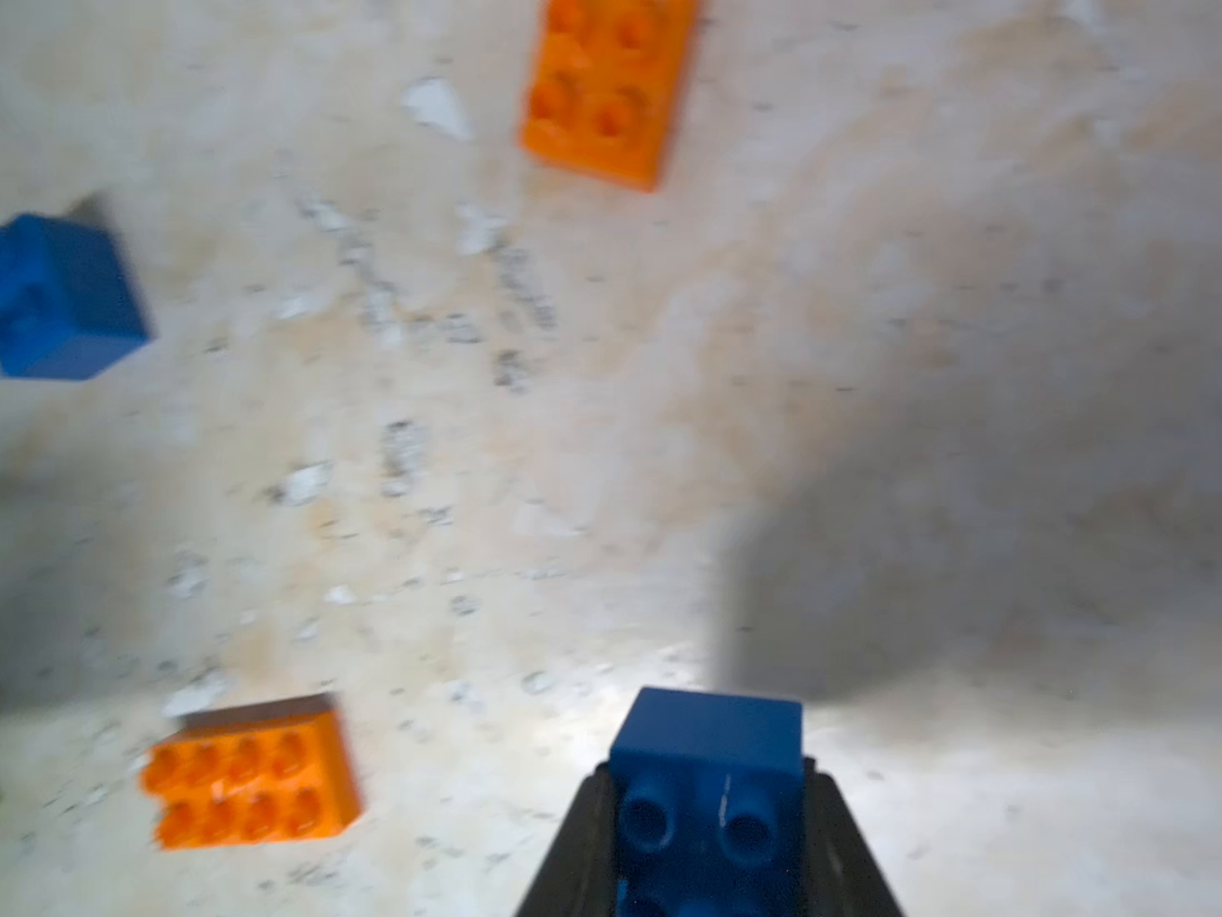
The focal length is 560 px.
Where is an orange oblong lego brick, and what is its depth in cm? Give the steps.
Pixel: (247, 779)
Edges: (148, 793), (348, 762)
Apparent size = sqrt((348 - 148)^2 + (793 - 762)^2) = 202 px
Physical size: about 6.2 cm
Distance = focal length * physical size / apparent size = 560 * 6.2 / 202 = 17.2 cm
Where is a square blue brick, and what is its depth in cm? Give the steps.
Pixel: (707, 764)
Edges: (617, 819), (800, 826)
Apparent size = sqrt((800 - 617)^2 + (826 - 819)^2) = 183 px
Physical size: about 2.7 cm
Distance = focal length * physical size / apparent size = 560 * 2.7 / 183 = 8.3 cm
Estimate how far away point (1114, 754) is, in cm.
12.2
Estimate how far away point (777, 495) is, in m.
0.130
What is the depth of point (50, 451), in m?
0.176
